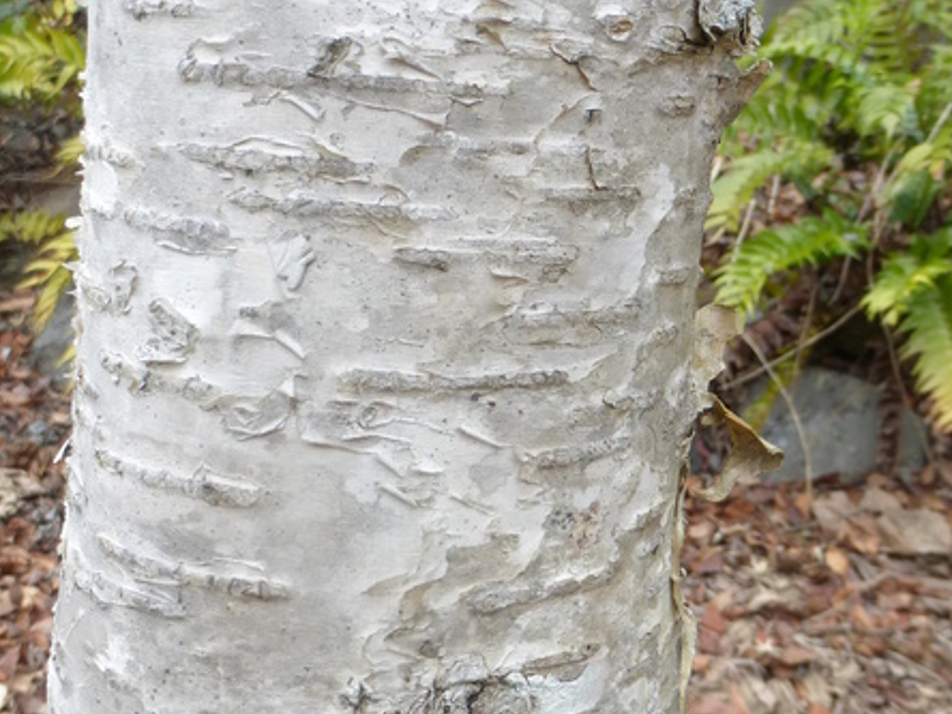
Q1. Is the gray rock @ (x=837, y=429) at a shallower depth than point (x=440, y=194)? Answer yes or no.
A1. no

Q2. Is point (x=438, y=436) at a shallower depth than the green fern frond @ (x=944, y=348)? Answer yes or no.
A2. yes

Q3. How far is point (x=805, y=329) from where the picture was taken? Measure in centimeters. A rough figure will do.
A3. About 136 centimeters from the camera.

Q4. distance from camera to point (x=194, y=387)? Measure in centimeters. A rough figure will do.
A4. Around 53 centimeters.

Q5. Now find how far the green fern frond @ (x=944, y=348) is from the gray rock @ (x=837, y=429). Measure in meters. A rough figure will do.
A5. That's roughly 0.17 meters.

